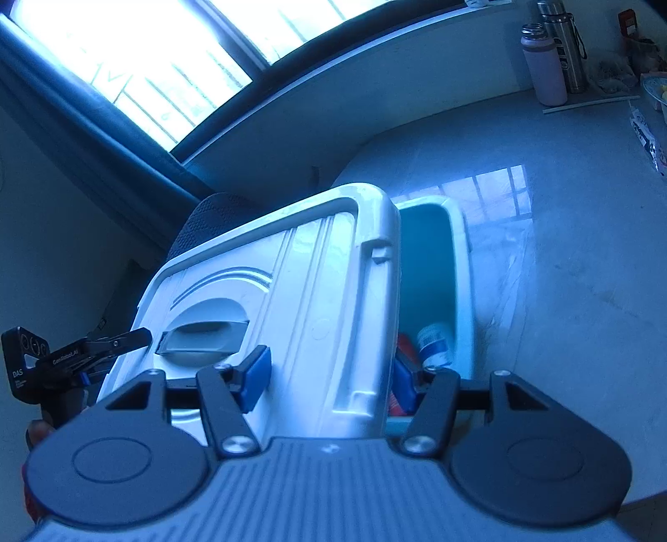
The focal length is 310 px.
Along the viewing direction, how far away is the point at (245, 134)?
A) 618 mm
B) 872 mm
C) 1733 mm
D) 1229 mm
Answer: B
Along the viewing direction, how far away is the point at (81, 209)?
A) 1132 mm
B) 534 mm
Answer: A
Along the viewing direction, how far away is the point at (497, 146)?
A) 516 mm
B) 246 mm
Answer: A
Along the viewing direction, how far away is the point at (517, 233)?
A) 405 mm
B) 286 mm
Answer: A
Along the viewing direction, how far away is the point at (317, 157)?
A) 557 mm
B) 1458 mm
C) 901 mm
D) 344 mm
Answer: C
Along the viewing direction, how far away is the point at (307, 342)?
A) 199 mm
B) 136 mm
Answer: B
